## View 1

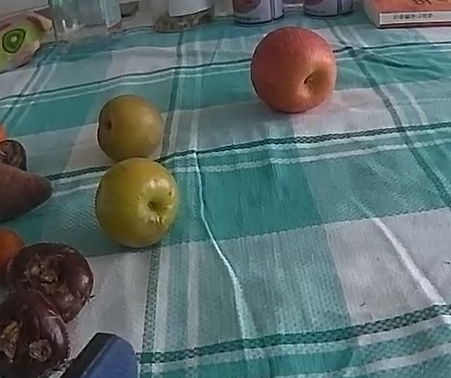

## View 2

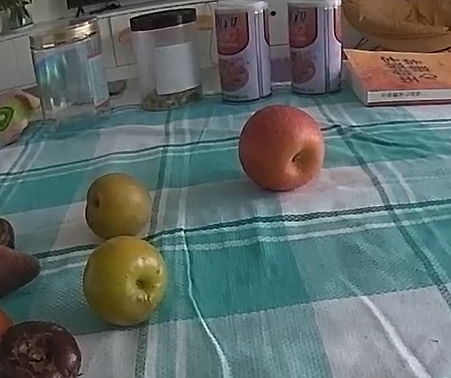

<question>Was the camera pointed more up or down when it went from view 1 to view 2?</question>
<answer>up</answer>
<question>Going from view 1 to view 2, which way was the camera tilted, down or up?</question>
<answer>up</answer>
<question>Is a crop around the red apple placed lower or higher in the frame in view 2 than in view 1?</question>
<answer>lower</answer>
